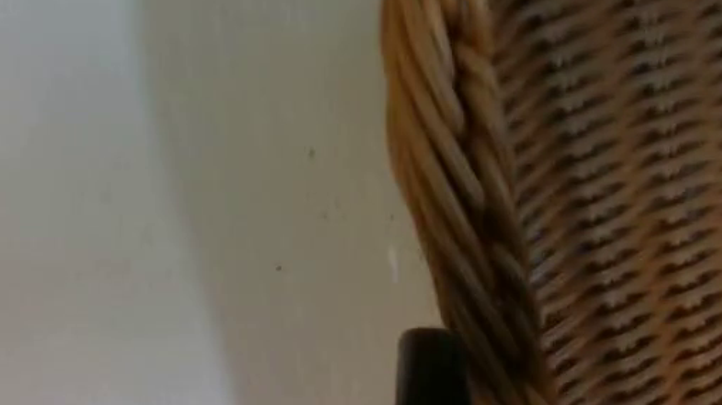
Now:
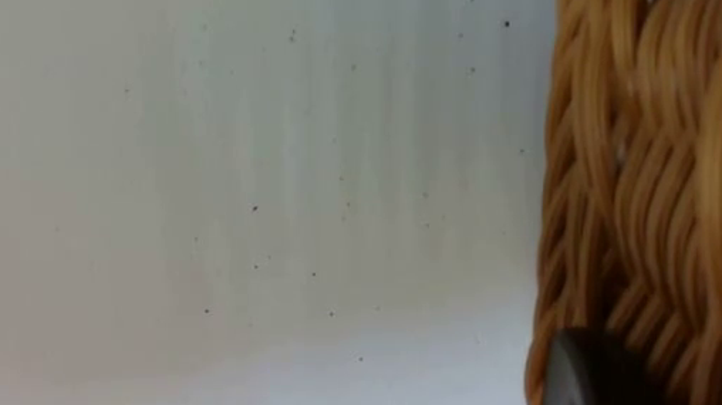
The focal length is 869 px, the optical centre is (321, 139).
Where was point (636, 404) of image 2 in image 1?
on the gripper
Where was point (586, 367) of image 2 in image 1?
on the gripper
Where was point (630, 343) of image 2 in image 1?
on the gripper
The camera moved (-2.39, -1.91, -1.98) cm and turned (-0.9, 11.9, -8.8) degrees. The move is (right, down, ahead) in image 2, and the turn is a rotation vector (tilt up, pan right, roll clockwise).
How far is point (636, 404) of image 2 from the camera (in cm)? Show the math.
In image 1: it moves with the camera, so can't triangulate
Estimated depth ≈ 9.2 cm
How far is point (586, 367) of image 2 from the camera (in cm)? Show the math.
In image 1: it moves with the camera, so can't triangulate
Estimated depth ≈ 10.3 cm
